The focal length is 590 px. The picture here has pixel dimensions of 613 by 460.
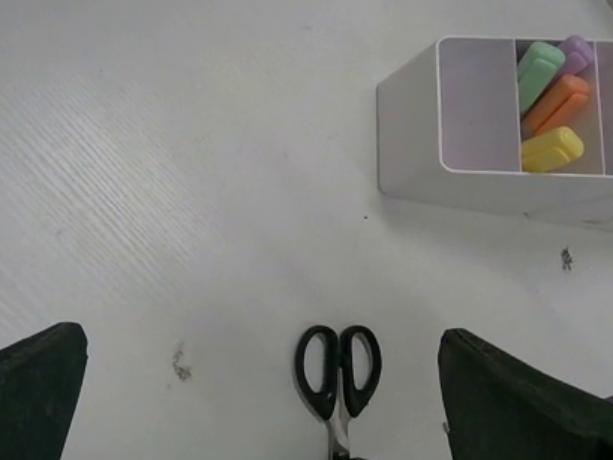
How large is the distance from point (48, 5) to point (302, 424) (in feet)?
0.988

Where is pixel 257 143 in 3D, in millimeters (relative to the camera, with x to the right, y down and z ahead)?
(-33, -58, 396)

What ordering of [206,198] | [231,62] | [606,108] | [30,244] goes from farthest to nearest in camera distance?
1. [606,108]
2. [231,62]
3. [206,198]
4. [30,244]

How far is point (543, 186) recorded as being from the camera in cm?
40.2

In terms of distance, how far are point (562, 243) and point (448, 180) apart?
18.9cm

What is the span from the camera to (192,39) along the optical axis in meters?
0.388

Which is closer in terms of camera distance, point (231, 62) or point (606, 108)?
point (231, 62)

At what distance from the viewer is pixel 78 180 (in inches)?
13.26

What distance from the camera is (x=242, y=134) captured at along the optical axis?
0.393 metres

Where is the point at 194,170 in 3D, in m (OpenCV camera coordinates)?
(-0.071, -0.038, 0.372)

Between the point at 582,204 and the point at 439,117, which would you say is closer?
the point at 439,117

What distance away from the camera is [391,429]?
406mm

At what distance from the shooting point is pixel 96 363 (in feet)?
1.059

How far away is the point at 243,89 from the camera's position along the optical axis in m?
0.399

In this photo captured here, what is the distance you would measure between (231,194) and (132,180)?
0.064m

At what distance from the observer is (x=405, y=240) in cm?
44.0

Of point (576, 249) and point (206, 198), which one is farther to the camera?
point (576, 249)

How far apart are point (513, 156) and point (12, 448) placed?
0.346 metres

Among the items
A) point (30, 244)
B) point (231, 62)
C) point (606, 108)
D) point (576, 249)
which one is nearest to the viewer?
point (30, 244)

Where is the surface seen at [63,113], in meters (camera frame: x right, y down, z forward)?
(-0.142, -0.068, 0.340)

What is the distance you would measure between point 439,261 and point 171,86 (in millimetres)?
233

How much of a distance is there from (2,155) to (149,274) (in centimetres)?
10.5

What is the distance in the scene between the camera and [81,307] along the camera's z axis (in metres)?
0.325
